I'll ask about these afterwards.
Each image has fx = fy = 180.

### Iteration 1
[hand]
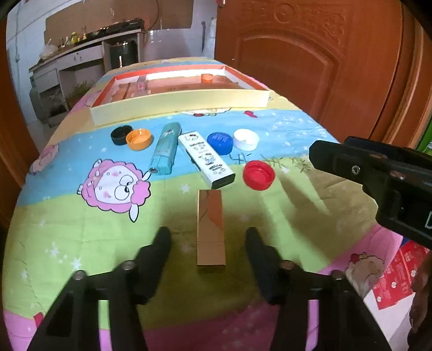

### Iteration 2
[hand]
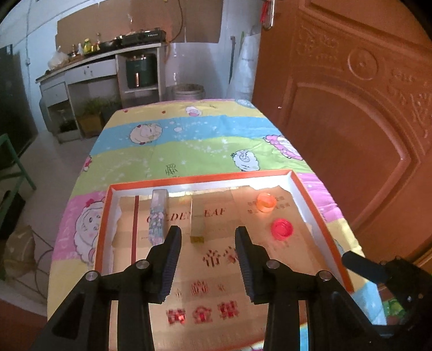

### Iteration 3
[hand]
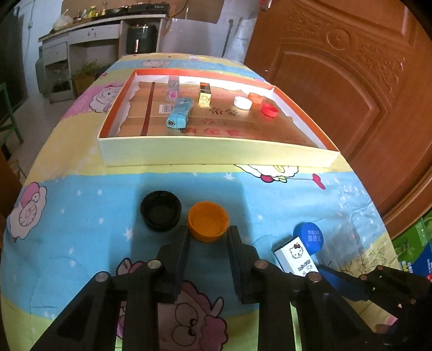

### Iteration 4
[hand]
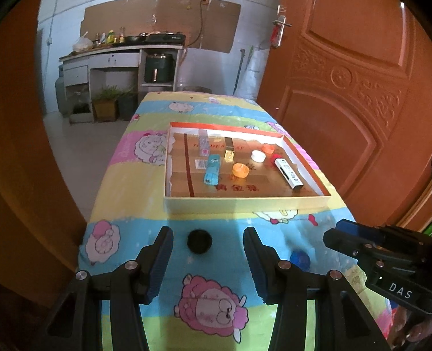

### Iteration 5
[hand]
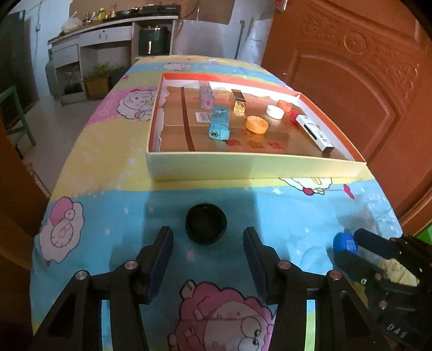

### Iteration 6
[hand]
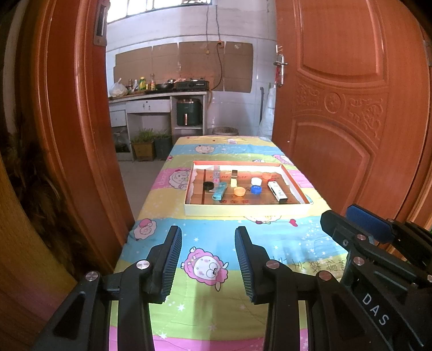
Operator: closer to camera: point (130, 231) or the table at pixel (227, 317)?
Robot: the table at pixel (227, 317)
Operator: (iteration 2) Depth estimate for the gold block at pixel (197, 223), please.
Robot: 9.2 inches
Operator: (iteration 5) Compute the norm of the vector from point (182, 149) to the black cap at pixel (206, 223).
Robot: 3.1 inches
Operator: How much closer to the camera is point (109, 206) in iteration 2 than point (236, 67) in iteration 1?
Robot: 21.0 inches
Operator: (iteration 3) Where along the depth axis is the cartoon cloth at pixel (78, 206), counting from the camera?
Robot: 4.4 inches
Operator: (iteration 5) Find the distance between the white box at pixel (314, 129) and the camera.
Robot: 9.5 inches
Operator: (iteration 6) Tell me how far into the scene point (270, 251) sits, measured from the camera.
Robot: 11.9 inches
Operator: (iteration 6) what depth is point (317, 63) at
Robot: 23.0 inches
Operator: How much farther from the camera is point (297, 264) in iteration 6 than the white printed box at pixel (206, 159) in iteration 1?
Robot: 3.9 inches
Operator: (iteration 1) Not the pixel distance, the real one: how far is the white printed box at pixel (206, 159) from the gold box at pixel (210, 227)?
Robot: 3.0 inches
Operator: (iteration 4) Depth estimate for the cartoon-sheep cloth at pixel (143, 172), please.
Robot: 11.3 inches
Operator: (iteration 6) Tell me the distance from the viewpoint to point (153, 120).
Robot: 76.2 inches
